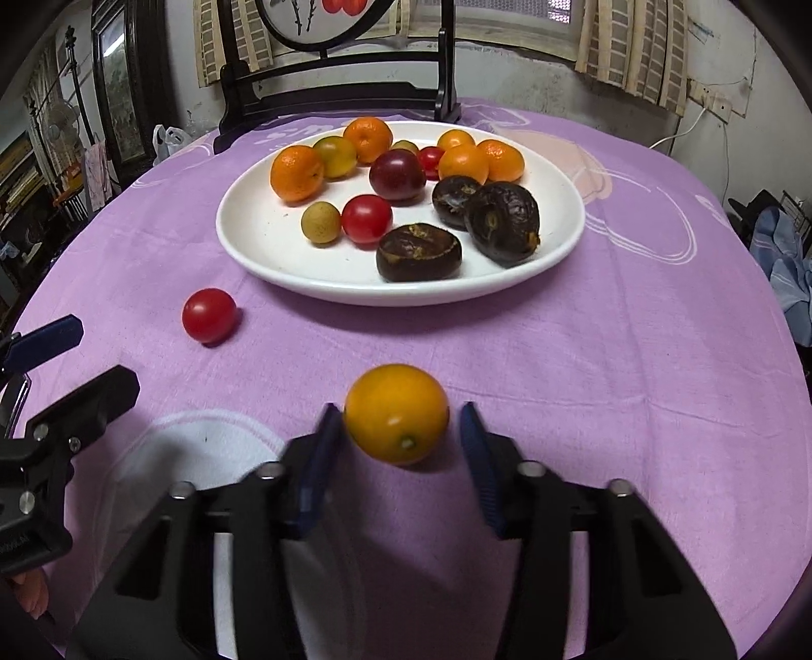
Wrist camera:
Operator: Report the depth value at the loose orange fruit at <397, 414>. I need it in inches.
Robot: 3.7 in from the camera.
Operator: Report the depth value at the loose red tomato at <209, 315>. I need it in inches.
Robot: 5.4 in from the camera.
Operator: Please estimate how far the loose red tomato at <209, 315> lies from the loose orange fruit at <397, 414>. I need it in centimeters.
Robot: The distance is about 11.1 cm.
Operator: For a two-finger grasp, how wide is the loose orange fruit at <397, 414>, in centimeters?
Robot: About 3.5 cm, judging by the image.
